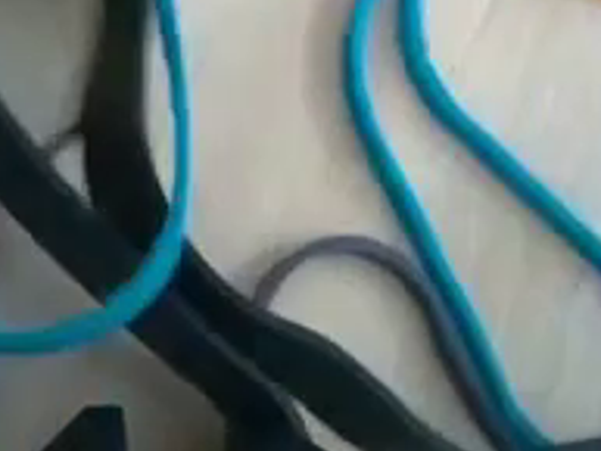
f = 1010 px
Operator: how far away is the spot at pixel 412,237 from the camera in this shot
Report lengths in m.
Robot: The spot at pixel 412,237 sits about 0.135 metres away.
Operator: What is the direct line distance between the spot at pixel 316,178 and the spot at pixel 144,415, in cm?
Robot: Just about 3.8 centimetres.
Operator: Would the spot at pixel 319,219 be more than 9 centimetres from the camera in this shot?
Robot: Yep
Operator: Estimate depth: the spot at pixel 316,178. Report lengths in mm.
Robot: Estimated at 131 millimetres.
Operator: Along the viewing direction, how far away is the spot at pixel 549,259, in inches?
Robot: The spot at pixel 549,259 sits about 5.7 inches away.
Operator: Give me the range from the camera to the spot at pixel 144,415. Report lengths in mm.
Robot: 114 millimetres from the camera.
